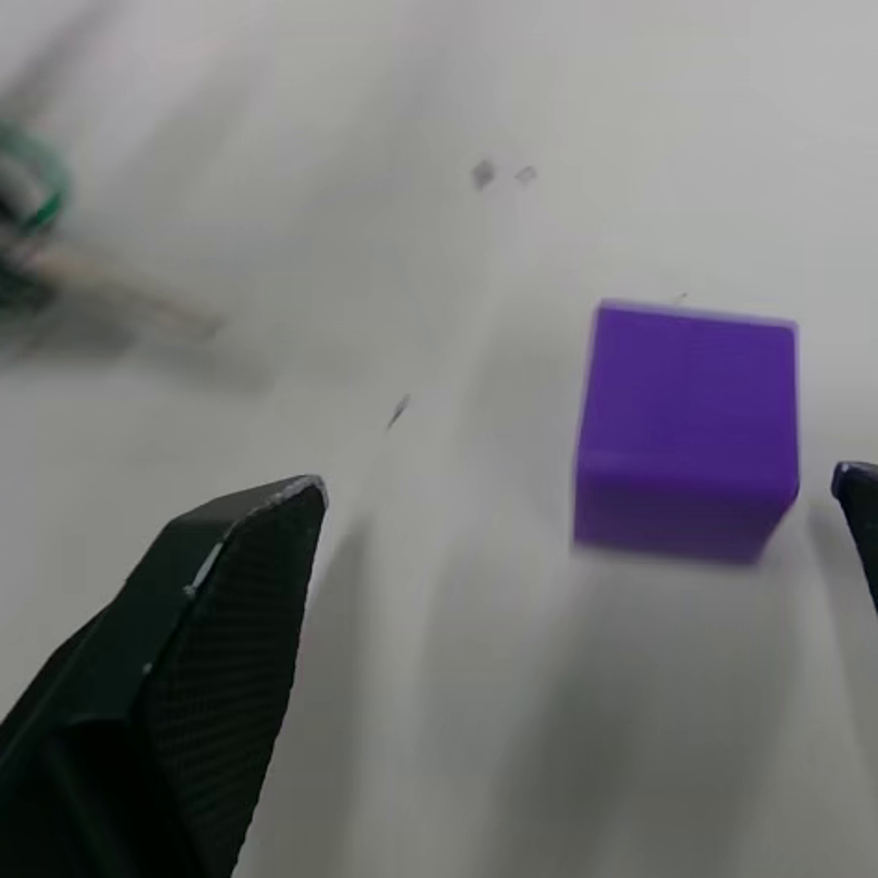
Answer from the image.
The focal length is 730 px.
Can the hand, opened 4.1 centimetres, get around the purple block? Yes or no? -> yes
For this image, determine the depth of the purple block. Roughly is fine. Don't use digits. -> nine centimetres
